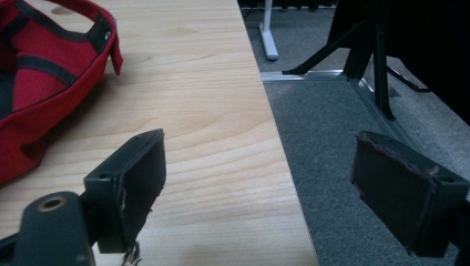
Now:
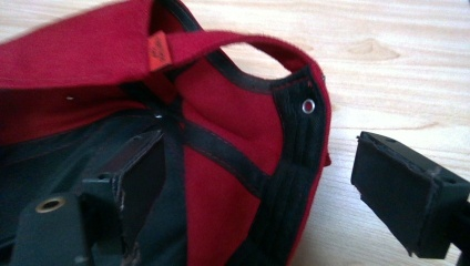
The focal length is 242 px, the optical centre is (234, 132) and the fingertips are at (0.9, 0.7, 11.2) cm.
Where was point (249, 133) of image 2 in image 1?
[77, 68]
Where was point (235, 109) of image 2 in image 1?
[63, 52]
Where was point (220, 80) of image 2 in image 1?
[46, 34]
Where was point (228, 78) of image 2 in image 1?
[55, 33]
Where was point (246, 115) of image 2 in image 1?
[73, 56]
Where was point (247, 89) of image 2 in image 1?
[71, 39]
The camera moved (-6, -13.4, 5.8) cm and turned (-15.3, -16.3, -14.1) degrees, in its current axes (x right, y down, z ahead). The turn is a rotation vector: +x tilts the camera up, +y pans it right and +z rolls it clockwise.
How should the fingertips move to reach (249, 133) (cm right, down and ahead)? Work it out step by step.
Match in image 1: (77, 68)
Lens distortion: small
Corrected for the turn = (77, 68) rotated by (15.3, 16.3, 14.1) degrees = (175, -24)
Parallax in y = -24 - 133 = -157 px
Pixels from centre = -24 - 132 = -156 px
Depth = (focal length * move down - pixels from centre * move ahead) / parallax = (242 * (-13.4) - (-156) * 5.8) / (-157) = (-3242.8 - (-904.8)) / (-157) = -2338 / (-157) = 14.9 cm
Right of the camera = (x - centre x) * depth / focal length = (249 - 234) * 14.9 / 242 = 0.9 cm
Down from the camera = (y - centre y) * depth / focal length = (133 - 132) * 14.9 / 242 = 0.1 cm
Offset = (right, down, depth) - fingertips = (0.9, 0.1, 14.9) - (0.9, 0.7, 11.2) = (0.0, -0.6, 3.7) cm
Between the fingers? no
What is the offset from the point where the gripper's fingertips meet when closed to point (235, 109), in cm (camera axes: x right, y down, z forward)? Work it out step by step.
Match in image 1: (63, 52)
Lens distortion: small
Corrected for the turn = (63, 52) rotated by (15.3, 16.3, 14.1) degrees = (165, -44)
Parallax in y = -44 - 109 = -153 px
Pixels from centre = -44 - 132 = -176 px
Depth = (focal length * move down - pixels from centre * move ahead) / parallax = (242 * (-13.4) - (-176) * 5.8) / (-153) = (-3242.8 - (-1020.8)) / (-153) = -2222 / (-153) = 14.5 cm
Right of the camera = (x - centre x) * depth / focal length = (235 - 234) * 14.5 / 242 = 0.1 cm
Down from the camera = (y - centre y) * depth / focal length = (109 - 132) * 14.5 / 242 = -1.4 cm
Offset = (right, down, depth) - fingertips = (0.1, -1.4, 14.5) - (0.9, 0.7, 11.2) = (-0.8, -2.1, 3.3) cm
Between the fingers? no
